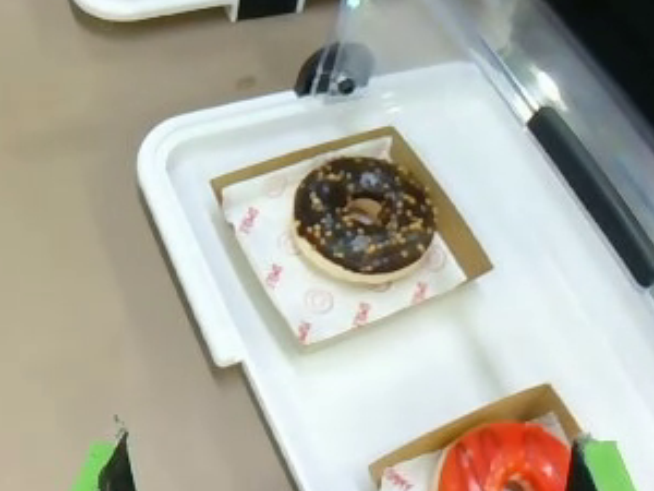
Compare the depth of the spot at (9, 103) and the spot at (522, 116). Which is farther?
It's the spot at (9, 103).
